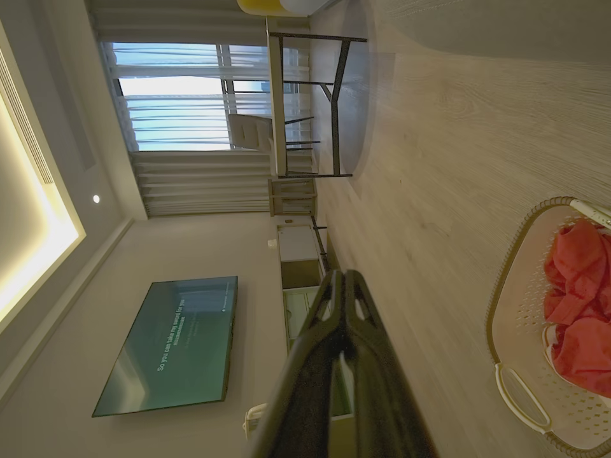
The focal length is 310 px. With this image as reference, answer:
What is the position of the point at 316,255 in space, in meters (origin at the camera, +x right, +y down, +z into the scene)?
(0.091, 0.218, 2.563)

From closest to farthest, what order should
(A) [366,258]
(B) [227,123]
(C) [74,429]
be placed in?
1. (A) [366,258]
2. (C) [74,429]
3. (B) [227,123]

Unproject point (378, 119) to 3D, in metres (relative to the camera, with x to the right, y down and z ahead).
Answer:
(0.323, -0.485, 1.350)

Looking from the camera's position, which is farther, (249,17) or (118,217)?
(118,217)

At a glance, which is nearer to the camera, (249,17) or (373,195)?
(373,195)

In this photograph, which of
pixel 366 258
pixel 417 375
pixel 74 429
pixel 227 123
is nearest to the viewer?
pixel 417 375

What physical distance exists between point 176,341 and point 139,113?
2.857 meters

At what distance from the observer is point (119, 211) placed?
432.0cm

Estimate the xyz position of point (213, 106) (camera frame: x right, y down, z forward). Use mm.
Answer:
(-1109, -1497, 3951)

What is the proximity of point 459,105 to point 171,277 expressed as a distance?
3.272 metres

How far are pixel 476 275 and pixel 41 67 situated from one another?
4.149 meters

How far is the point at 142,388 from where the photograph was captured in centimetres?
219.5

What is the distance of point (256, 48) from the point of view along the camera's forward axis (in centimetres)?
364.1

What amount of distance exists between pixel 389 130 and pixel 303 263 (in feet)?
4.997

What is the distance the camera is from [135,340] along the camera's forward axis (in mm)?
2560

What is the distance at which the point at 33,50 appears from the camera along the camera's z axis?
3.069 m

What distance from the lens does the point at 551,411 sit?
377mm

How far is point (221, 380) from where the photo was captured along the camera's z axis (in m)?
2.215

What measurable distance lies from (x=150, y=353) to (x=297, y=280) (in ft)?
3.935

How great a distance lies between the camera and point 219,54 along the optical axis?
3.666 meters

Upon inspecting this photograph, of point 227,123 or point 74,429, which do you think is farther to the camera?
point 227,123

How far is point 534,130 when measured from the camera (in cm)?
51.8

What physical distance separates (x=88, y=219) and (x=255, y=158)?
197.6 cm
